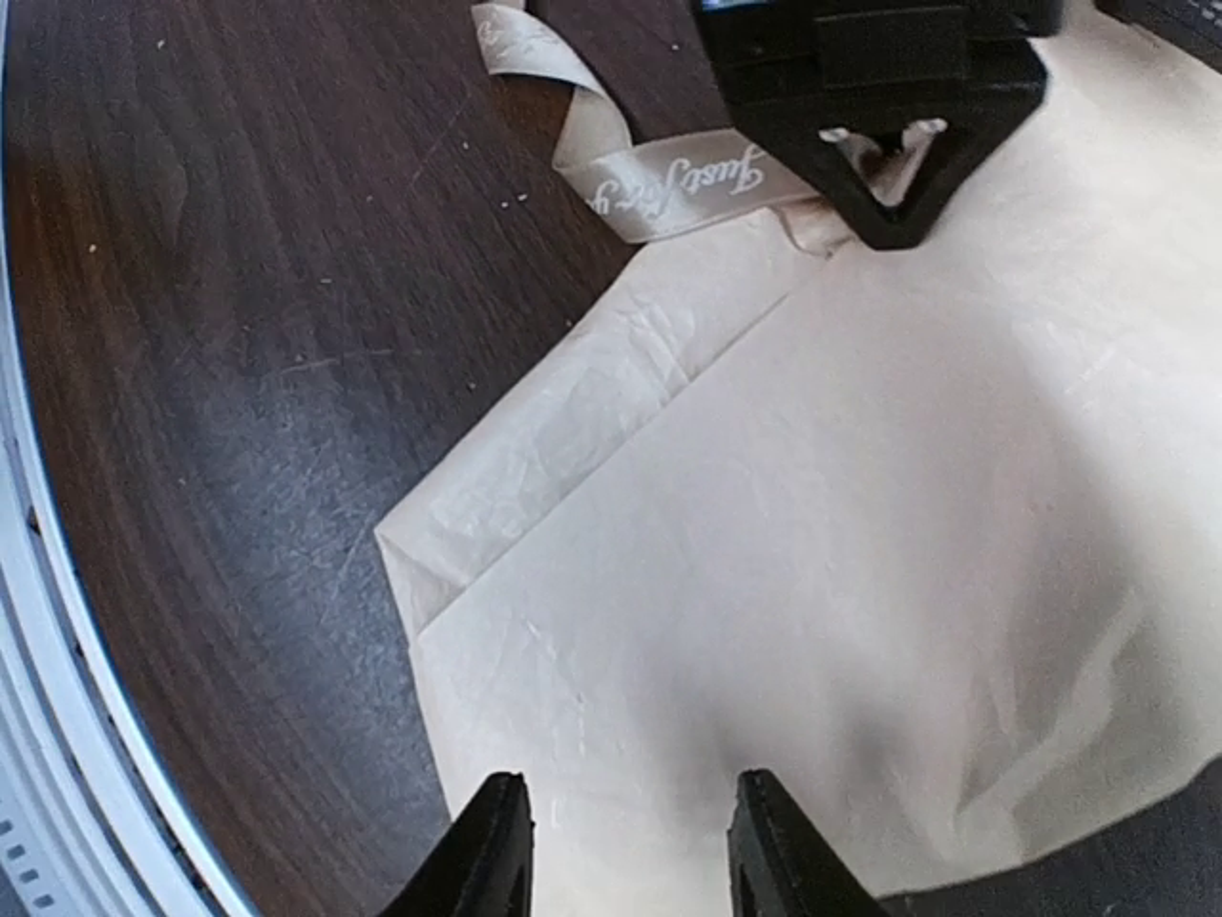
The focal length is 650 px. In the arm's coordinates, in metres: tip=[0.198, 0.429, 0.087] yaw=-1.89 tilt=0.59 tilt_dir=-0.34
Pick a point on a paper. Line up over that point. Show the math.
Paper: pixel (858, 575)
Going straight down, the gripper lands at: (626, 717)
Offset right in the image ≈ 0.058 m
Offset up in the image ≈ 0.034 m
Image right, in the arm's axes = (cos(yaw), sin(yaw)) = (cos(-1.89), sin(-1.89)) = (-0.314, -0.949)
Image up, in the arm's axes = (-sin(yaw), cos(yaw)) = (0.949, -0.314)
Move = offset right * image right + offset up * image up = 0.058 * (-0.314, -0.949) + 0.034 * (0.949, -0.314) = (0.014, -0.066) m
Target = tip + move = (0.198, 0.429) + (0.014, -0.066) = (0.212, 0.363) m
Length of the move = sqrt(0.014^2 + (-0.066)^2) = 0.067 m
Lined up before moving (within 0.02 m)? 0.067 >= 0.02, so no
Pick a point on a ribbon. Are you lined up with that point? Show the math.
Ribbon: pixel (657, 180)
Going straight down, the gripper lands at: (626, 717)
Offset right in the image ≈ 0.011 m
Offset up in the image ≈ 0.145 m
Image right, in the arm's axes = (cos(yaw), sin(yaw)) = (cos(-1.89), sin(-1.89)) = (-0.314, -0.949)
Image up, in the arm's axes = (-sin(yaw), cos(yaw)) = (0.949, -0.314)
Move = offset right * image right + offset up * image up = 0.011 * (-0.314, -0.949) + 0.145 * (0.949, -0.314) = (0.134, -0.056) m
Target = tip + move = (0.198, 0.429) + (0.134, -0.056) = (0.332, 0.373) m
Length of the move = sqrt(0.134^2 + (-0.056)^2) = 0.145 m
Lined up (within 0.02 m)? 0.145 >= 0.02, so no
